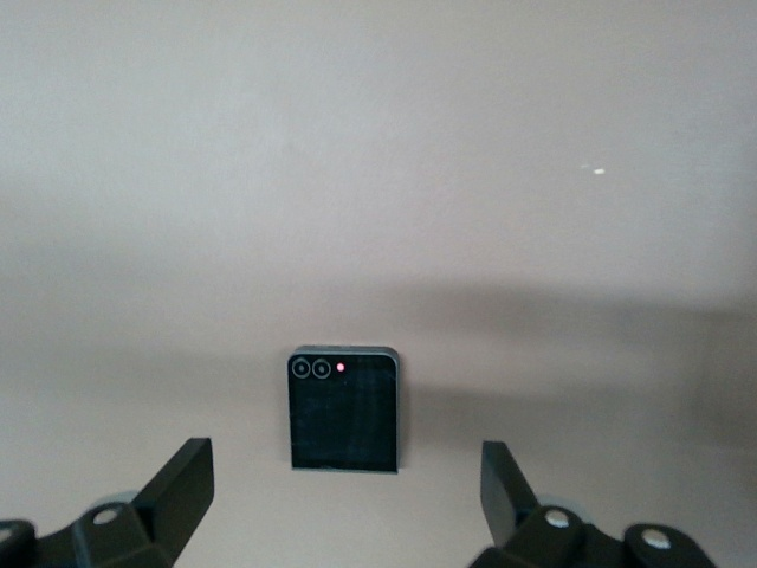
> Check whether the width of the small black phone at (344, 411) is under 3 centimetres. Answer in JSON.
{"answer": false}
